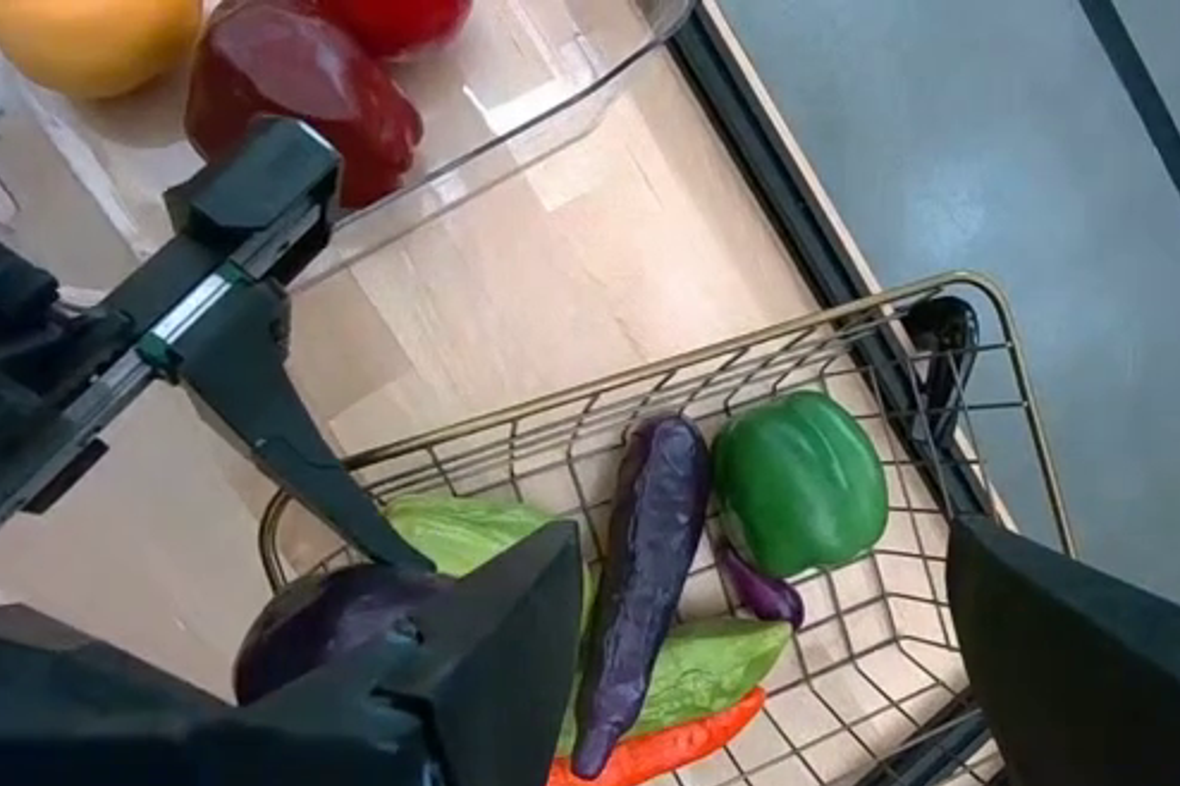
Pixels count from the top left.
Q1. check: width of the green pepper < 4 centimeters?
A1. no

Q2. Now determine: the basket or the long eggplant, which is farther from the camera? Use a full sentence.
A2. As for the basket and the long eggplant, the farther away is the basket.

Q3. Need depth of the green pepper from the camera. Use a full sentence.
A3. The camera sees the green pepper at a depth of 34.0 centimeters.

